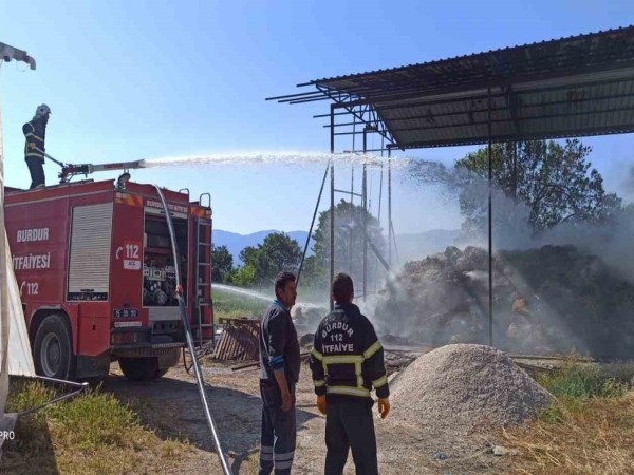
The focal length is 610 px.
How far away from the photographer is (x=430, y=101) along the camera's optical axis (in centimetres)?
1509

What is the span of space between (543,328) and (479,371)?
6733mm

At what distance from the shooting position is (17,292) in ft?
21.1

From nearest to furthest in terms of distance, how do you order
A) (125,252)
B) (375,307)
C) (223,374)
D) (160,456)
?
(160,456) < (125,252) < (223,374) < (375,307)

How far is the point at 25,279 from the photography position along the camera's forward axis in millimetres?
8878

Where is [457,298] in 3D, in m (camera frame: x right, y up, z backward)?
(3.60, -1.57, -15.80)

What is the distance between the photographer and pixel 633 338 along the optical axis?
44.5ft

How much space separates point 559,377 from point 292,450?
567 centimetres

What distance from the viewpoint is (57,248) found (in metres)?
8.57

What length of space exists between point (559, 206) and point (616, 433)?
64.9 ft

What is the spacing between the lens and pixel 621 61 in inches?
462

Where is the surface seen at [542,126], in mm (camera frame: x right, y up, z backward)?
(6085, 3011, -16657)

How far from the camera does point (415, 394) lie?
7.93 metres

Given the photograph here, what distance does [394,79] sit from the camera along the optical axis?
12921 millimetres

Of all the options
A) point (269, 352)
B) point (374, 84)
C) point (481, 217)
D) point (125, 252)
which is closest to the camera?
point (269, 352)

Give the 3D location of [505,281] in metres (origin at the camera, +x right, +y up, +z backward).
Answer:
(4.79, -1.12, -15.64)

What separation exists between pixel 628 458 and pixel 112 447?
4925 mm

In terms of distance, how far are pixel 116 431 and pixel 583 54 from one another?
1061 cm

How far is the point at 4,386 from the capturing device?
15.7 feet

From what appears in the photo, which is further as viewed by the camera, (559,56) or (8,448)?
(559,56)

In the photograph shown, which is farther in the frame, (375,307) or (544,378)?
(375,307)

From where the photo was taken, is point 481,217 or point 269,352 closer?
point 269,352

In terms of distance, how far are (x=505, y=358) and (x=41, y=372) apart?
21.2 ft
